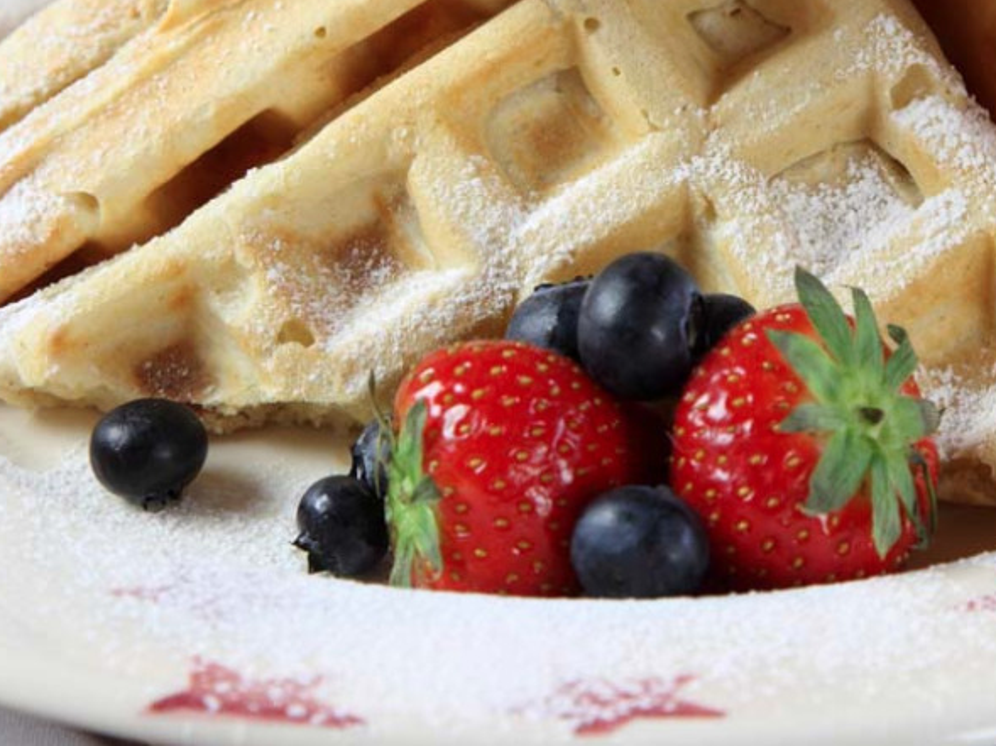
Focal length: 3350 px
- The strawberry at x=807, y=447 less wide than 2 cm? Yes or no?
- no
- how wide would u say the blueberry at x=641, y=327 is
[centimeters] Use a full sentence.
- Measured across, the blueberry at x=641, y=327 comes to 1.6 cm.
